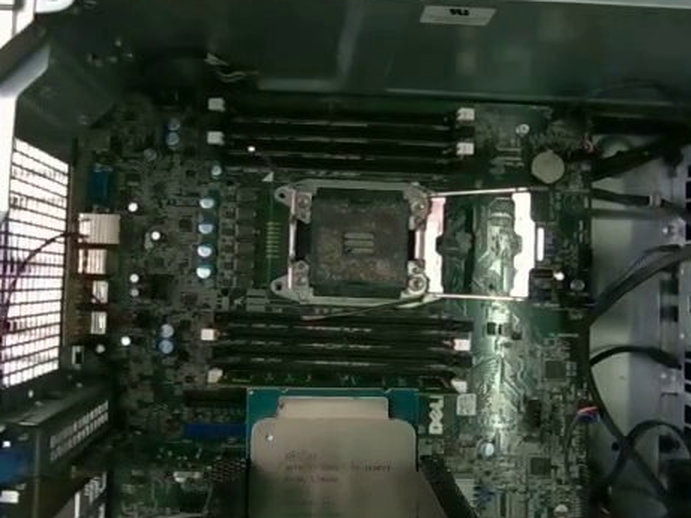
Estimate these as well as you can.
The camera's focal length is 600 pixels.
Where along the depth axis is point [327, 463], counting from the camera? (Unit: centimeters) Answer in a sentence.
The camera is separated from point [327, 463] by 15.4 centimeters.
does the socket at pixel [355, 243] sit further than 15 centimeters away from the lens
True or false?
True.
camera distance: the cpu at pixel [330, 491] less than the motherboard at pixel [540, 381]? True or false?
True.
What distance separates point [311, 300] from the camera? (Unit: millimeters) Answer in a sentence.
The z-distance from the camera to point [311, 300] is 357 millimeters.
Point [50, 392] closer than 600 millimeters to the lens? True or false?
True.
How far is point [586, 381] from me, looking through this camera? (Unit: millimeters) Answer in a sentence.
Looking through the camera, point [586, 381] is about 366 millimeters away.
